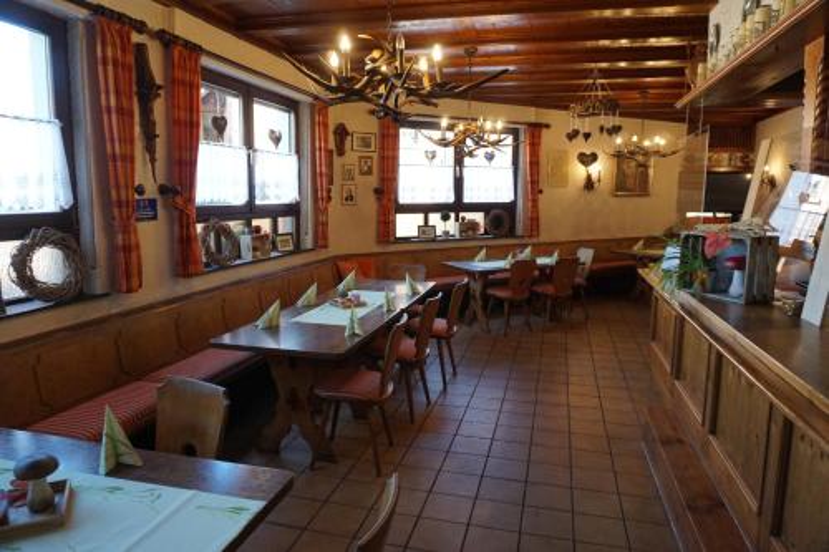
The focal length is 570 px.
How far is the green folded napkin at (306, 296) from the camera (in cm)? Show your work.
Edge pixels: (317, 283), (296, 306)
Actual size: about 22.3 cm
Size in pixels = sqrt((317 - 296)^2 + (306 - 283)^2) = 31 px
Distance from the camera = focal length * actual size / size in pixels = 570 * 22.3 / 31 = 410.0 cm
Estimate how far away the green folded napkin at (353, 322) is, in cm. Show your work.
Edge pixels: (350, 309), (354, 336)
Actual size: about 16.2 cm
Size in pixels = sqrt((354 - 350)^2 + (336 - 309)^2) = 27 px
Distance from the camera = focal length * actual size / size in pixels = 570 * 16.2 / 27 = 342.0 cm
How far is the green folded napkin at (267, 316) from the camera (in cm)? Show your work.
Edge pixels: (280, 299), (256, 326)
Actual size: about 22.2 cm
Size in pixels = sqrt((280 - 256)^2 + (326 - 299)^2) = 36 px
Distance from the camera = focal length * actual size / size in pixels = 570 * 22.2 / 36 = 351.5 cm
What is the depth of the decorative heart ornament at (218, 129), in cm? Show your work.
Edge pixels: (219, 114), (219, 141)
Actual size: about 21.7 cm
Size in pixels = 141 - 114 = 27 px
Distance from the camera = focal length * actual size / size in pixels = 570 * 21.7 / 27 = 458.1 cm
